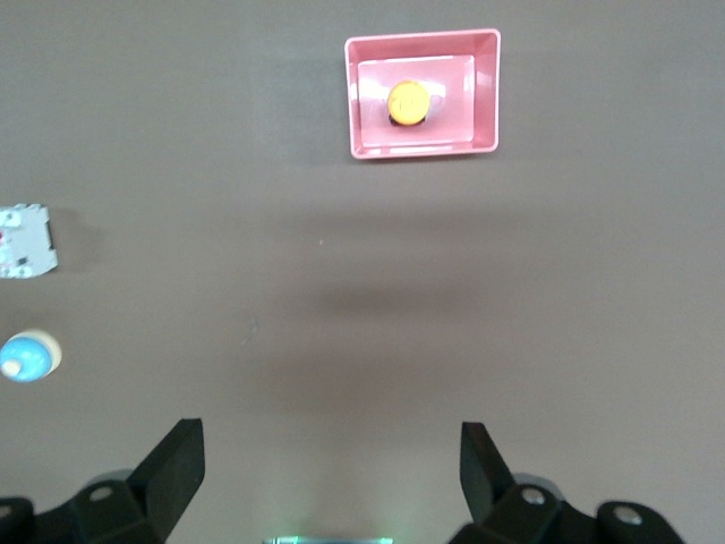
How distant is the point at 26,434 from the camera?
0.611m

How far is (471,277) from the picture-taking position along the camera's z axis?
53.6 cm

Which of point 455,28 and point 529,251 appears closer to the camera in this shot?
point 455,28

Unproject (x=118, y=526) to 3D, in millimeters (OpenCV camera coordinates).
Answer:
(-54, 55, 95)

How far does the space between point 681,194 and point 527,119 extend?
205mm

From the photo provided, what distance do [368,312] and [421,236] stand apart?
0.380 ft

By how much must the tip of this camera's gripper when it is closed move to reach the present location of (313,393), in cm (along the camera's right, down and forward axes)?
(-5.9, 10.1, 42.2)

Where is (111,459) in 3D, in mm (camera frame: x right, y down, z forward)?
(-364, 266, 622)

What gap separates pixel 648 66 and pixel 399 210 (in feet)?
1.009

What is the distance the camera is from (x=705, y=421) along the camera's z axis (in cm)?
59.0

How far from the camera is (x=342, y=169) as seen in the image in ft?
1.647

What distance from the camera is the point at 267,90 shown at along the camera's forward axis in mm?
479

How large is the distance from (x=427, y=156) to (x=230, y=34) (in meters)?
0.249

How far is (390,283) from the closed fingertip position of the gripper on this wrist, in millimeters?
382

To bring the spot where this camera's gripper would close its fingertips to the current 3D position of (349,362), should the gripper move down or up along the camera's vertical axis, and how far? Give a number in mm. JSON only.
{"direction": "down", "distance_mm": 55}

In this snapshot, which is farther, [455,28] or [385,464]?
[385,464]

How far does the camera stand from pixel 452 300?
0.545 meters

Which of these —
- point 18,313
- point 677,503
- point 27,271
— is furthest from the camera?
point 677,503

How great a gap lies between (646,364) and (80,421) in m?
0.768

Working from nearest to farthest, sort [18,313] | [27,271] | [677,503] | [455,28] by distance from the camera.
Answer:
[455,28] < [27,271] < [18,313] < [677,503]

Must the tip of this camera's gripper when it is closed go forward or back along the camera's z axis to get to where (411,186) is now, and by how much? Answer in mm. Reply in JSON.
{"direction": "forward", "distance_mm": 343}

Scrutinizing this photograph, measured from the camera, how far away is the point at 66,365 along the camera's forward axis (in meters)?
0.579

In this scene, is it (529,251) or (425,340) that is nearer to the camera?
(529,251)

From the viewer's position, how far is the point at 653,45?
461 millimetres

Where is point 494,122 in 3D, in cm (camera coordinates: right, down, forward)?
(12.5, -14.6, 42.2)

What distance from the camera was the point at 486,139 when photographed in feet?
1.467

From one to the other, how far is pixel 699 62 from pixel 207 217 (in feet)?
1.868
